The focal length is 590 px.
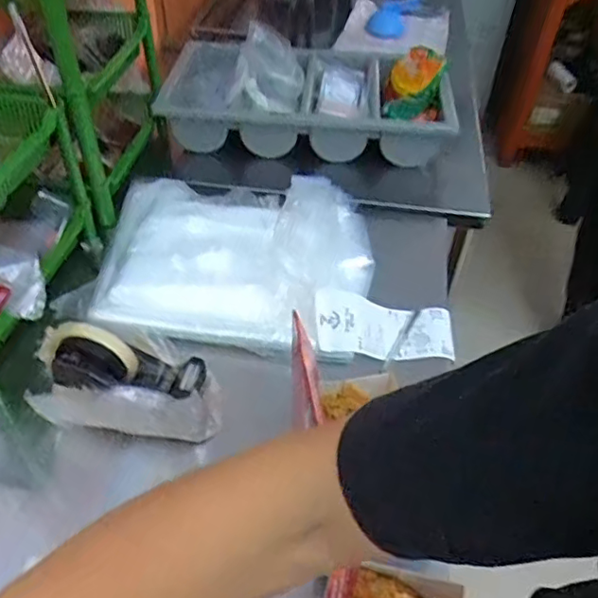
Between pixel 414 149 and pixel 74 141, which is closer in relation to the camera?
pixel 74 141

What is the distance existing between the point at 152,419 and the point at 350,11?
1.410 metres

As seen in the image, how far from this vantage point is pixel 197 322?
2.318ft

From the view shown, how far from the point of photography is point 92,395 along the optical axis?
597 millimetres

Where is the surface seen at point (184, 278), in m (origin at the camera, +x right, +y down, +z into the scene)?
(-0.147, -0.026, 0.761)

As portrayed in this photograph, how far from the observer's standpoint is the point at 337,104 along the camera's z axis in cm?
110.4

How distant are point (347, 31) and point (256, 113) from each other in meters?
0.715

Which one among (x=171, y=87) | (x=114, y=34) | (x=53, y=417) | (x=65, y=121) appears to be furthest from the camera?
(x=171, y=87)

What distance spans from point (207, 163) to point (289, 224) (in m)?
0.336

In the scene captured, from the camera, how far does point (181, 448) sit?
2.086ft

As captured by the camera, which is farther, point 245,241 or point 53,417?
point 245,241

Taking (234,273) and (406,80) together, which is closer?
(234,273)

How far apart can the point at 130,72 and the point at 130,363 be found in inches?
24.82

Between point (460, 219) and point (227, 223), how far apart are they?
0.368m

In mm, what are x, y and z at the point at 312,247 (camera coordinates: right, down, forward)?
(18, -67, 773)

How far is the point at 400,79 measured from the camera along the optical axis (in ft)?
3.509

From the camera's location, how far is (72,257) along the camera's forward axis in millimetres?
846

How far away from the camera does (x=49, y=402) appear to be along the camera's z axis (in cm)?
60.2

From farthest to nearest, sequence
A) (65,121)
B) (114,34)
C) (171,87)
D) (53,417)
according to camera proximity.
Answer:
(171,87), (114,34), (65,121), (53,417)

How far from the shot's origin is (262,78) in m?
1.015

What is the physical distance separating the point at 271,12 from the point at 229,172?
732mm

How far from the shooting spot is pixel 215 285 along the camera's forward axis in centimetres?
75.0

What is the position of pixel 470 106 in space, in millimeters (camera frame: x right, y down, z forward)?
(397, -445, 1369)
